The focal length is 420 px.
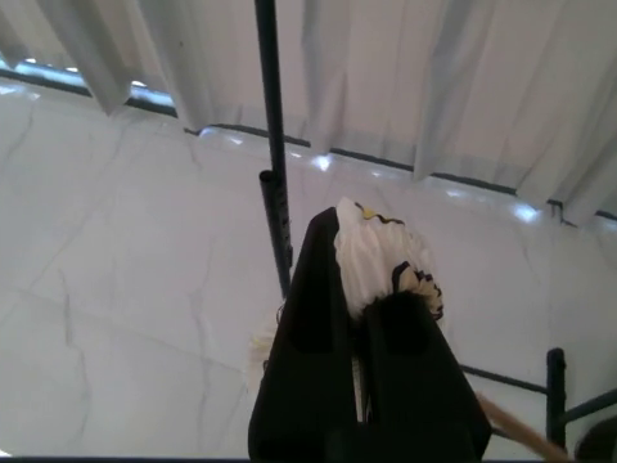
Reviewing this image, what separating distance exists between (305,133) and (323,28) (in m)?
0.425

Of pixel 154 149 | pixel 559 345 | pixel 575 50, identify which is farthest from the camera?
pixel 154 149

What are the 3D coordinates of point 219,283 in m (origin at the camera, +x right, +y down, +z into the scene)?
(-0.290, 0.171, 1.358)

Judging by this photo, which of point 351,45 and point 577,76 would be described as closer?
point 577,76

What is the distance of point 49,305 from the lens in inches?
52.05

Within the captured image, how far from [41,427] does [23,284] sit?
48.8 cm

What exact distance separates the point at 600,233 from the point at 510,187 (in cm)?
33.4

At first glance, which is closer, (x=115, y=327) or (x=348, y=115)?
(x=115, y=327)

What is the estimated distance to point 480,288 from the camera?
1331 millimetres

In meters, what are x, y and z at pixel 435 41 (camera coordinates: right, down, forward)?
(0.362, -0.542, 1.186)

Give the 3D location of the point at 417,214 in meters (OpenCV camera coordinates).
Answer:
(0.392, -0.062, 1.499)

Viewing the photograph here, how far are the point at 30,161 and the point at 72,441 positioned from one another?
3.771 feet

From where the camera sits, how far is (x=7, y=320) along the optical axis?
4.250ft

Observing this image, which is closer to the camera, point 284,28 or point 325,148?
point 284,28

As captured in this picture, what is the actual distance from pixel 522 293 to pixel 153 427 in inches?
45.82

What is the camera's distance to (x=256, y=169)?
1638 mm

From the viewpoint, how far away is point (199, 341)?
1247mm

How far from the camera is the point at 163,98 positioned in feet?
5.873

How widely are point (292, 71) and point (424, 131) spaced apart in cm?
50.0

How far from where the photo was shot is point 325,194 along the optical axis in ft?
5.122

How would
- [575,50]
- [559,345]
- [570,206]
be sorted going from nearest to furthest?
[575,50] → [559,345] → [570,206]

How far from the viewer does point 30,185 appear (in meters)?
1.613

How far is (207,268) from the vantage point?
1.393 metres
